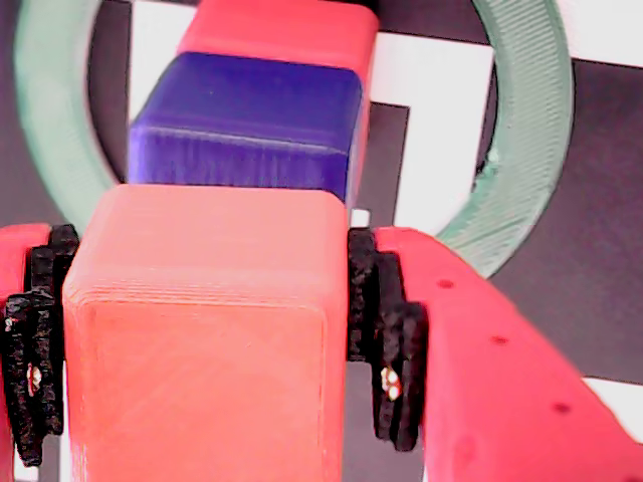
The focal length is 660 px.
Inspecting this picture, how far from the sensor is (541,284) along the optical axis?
0.212 m

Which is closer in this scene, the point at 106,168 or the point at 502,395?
the point at 502,395

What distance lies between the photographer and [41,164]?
0.219 metres

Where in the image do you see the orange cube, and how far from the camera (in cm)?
(206, 341), 10.2 cm

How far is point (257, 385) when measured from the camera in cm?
10.5

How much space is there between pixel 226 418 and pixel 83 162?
0.462 feet

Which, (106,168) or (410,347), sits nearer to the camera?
(410,347)

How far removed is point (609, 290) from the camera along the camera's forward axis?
0.690 feet

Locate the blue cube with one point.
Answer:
(246, 126)

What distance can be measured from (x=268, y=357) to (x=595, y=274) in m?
0.140

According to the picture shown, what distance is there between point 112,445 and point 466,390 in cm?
6.0

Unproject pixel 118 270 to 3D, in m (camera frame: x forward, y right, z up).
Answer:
(0.101, -0.035, -0.006)

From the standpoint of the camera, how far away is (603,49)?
184 millimetres

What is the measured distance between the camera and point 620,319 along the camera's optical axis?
21.3 centimetres

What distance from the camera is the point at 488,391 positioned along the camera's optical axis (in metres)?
0.084

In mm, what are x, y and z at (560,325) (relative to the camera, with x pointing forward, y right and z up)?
(216, 71, -30)

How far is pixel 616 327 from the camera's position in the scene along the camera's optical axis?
8.44 inches

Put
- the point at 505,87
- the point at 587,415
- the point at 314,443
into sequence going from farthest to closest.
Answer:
the point at 505,87 > the point at 314,443 > the point at 587,415

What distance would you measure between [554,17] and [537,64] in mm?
14
